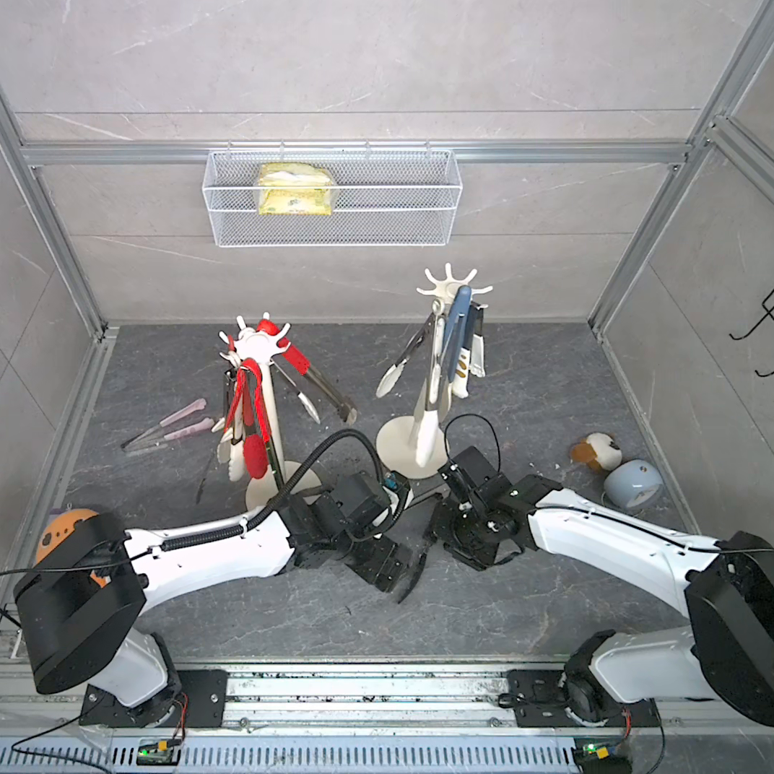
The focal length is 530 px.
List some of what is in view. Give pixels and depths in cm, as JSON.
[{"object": "red handled steel tongs", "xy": [342, 407], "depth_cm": 85.3}]
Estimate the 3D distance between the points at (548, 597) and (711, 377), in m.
0.48
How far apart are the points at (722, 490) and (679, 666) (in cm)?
54.9
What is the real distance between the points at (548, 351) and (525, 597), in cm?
55.7
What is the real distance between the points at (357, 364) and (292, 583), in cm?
48.4
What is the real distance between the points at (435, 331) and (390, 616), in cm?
45.7
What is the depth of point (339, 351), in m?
1.19
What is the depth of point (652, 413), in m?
1.11
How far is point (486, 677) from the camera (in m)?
0.78
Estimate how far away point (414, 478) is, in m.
0.98
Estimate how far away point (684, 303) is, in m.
1.01
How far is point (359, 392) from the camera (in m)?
1.11
